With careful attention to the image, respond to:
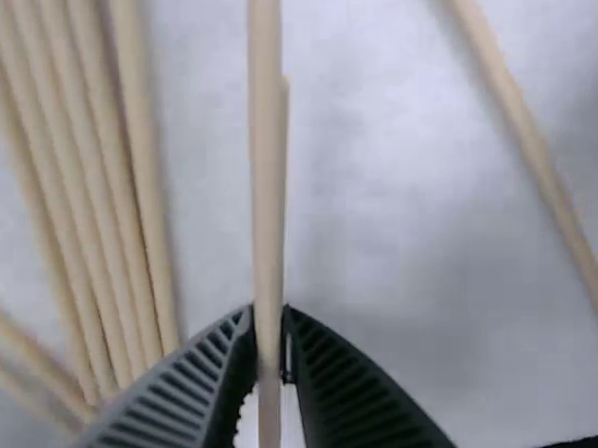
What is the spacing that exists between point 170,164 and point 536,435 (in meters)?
0.18

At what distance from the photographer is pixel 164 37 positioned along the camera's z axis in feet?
0.36

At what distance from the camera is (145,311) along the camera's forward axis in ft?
0.50

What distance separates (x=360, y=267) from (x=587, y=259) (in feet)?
0.23

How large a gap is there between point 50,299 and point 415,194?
0.11 metres

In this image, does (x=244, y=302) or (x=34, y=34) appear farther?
(x=244, y=302)

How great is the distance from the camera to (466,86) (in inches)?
4.87

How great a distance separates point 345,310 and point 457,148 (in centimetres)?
6.2

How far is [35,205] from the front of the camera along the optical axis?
12.8 cm

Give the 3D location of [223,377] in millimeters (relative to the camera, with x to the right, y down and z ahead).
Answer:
(-16, 32, 103)

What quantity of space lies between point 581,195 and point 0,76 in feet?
0.51

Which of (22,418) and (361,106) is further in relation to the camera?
(22,418)

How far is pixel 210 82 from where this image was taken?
0.12 m

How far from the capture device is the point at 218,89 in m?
0.12

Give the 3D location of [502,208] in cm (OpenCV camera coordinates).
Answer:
(5.8, -0.4, 14.5)

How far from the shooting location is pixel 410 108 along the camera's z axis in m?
0.12

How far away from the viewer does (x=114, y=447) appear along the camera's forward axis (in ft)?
0.28

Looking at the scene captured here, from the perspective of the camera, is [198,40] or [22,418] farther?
[22,418]

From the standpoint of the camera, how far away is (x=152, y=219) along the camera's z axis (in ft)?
0.44

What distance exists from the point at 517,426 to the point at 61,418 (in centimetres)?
17.4

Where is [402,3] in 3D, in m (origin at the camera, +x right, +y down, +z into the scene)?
(0.023, -0.049, 0.111)
